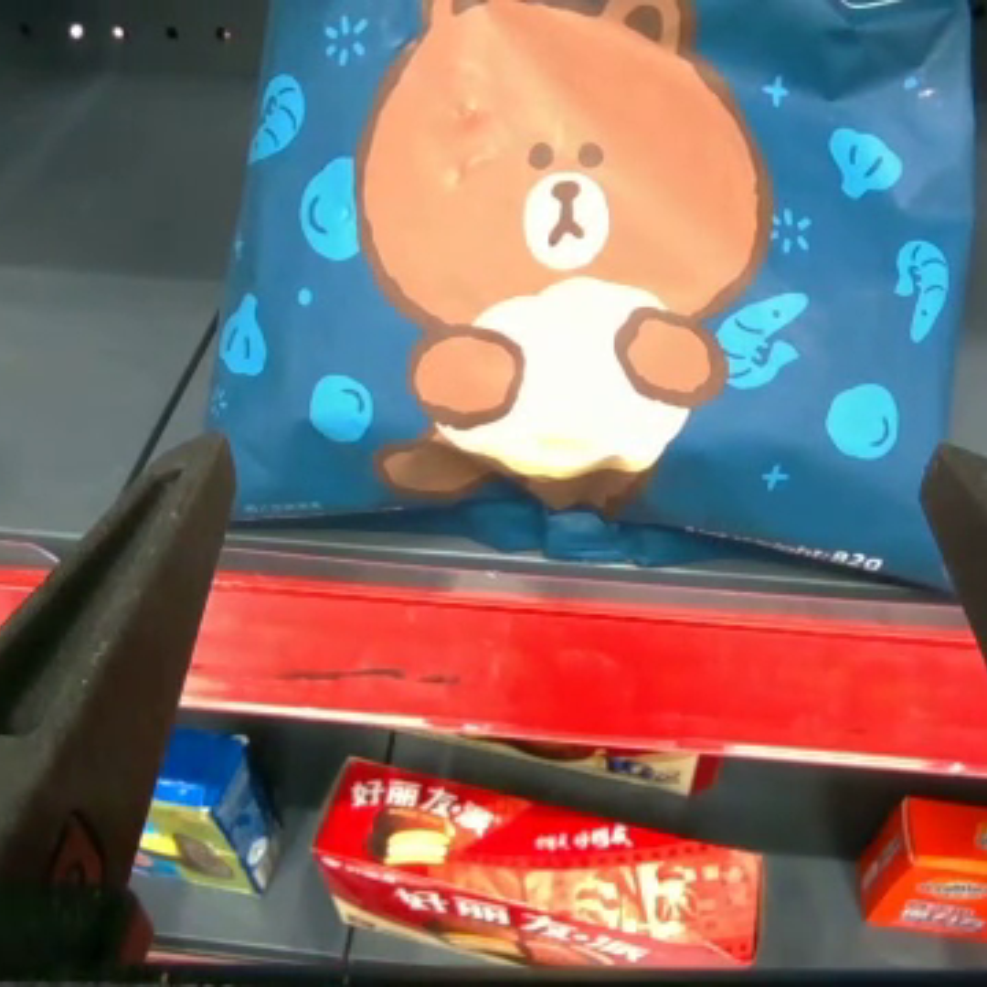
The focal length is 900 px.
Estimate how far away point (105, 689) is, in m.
0.080
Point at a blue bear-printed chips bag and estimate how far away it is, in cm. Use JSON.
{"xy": [601, 245], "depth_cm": 18.8}
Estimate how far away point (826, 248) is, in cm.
19.5
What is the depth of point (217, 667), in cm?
24.8
